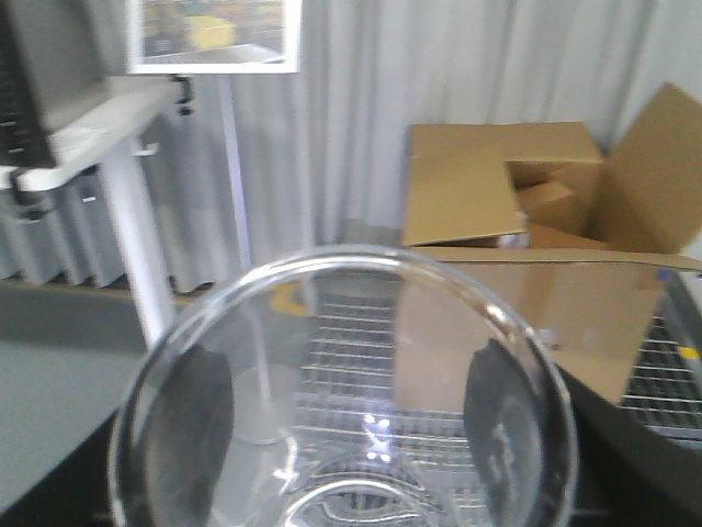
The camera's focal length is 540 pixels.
Query: Does the point at x=500, y=323 appear closer to the camera than the point at x=58, y=325 in this picture? (yes/no)
Result: yes
Query: Does the point at x=172, y=101 appear closer to the camera than the point at x=79, y=85 in this picture? (yes/no)
Result: no
Query: Does the point at x=408, y=58 appear closer to the camera than the point at x=87, y=260 in this picture? (yes/no)
Result: yes
Query: Quick check: how far is the point at x=669, y=132 from the point at x=408, y=58 in metres? A rough figure will do. Leave out the unit.
Result: 0.7
Query: Please report the distance between the lens and the point at x=669, y=132. (Unit: metres) A rough figure will do. Leave out the unit.
Result: 1.2
Query: What's the spatial distance between the point at x=500, y=323 and the point at x=79, y=85 in metres? A rough figure will do. Leave out the unit.
Result: 1.2
